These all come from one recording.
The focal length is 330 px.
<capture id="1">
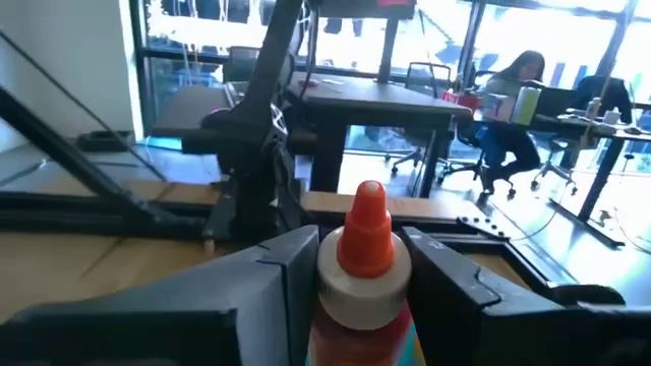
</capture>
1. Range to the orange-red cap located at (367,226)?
Approximately 8 centimetres.
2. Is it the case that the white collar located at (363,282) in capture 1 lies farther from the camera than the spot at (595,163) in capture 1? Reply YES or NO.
NO.
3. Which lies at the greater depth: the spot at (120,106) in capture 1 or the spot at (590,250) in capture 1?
The spot at (120,106) in capture 1.
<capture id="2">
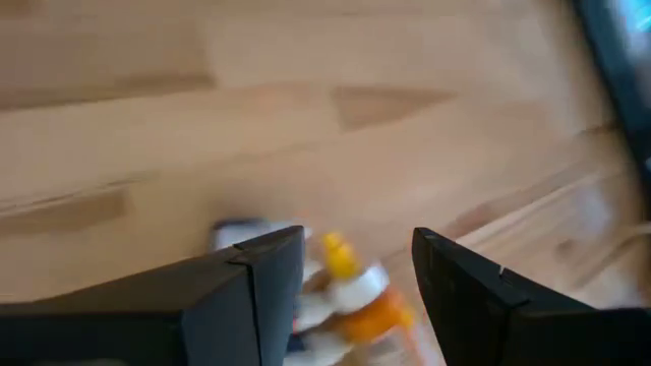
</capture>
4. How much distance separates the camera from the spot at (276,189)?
Approximately 20 centimetres.
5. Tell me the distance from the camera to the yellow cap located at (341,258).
Approximately 18 centimetres.
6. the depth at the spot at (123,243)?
Approximately 16 centimetres.
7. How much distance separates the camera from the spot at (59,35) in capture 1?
Approximately 280 centimetres.
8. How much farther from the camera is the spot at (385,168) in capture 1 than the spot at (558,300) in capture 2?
324 centimetres.
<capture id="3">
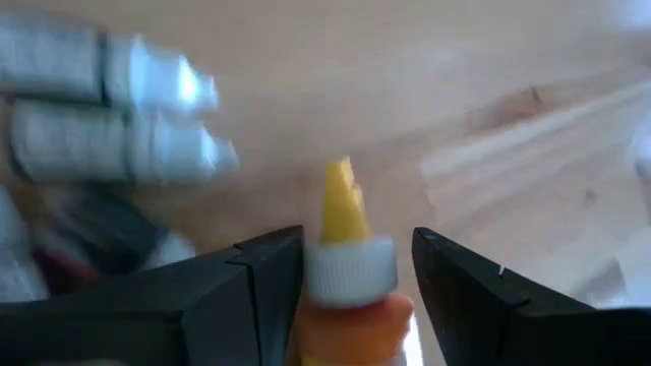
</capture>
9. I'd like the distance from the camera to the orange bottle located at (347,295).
Approximately 9 centimetres.
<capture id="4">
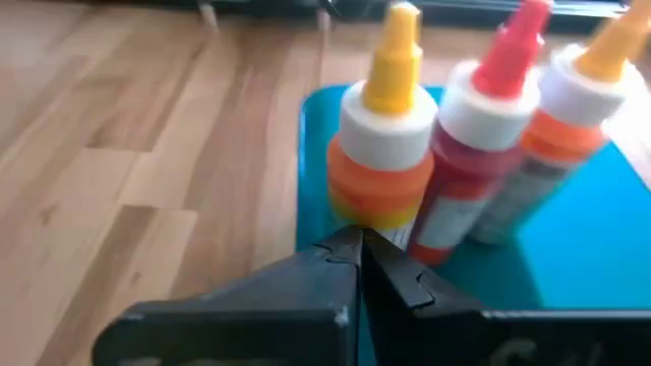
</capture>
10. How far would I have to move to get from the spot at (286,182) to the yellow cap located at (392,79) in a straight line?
Approximately 12 centimetres.
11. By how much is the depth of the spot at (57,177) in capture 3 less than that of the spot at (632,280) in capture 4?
9 centimetres.
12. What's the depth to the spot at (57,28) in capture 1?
Approximately 278 centimetres.
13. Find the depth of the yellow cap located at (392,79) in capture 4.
Approximately 8 centimetres.
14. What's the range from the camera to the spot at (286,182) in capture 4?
Approximately 20 centimetres.
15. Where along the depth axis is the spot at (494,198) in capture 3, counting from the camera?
Approximately 15 centimetres.
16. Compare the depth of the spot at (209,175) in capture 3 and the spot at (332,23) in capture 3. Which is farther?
The spot at (332,23) in capture 3.
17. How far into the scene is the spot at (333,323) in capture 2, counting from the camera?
Approximately 18 centimetres.
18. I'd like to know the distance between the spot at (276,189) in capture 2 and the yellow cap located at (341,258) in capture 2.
Approximately 6 centimetres.
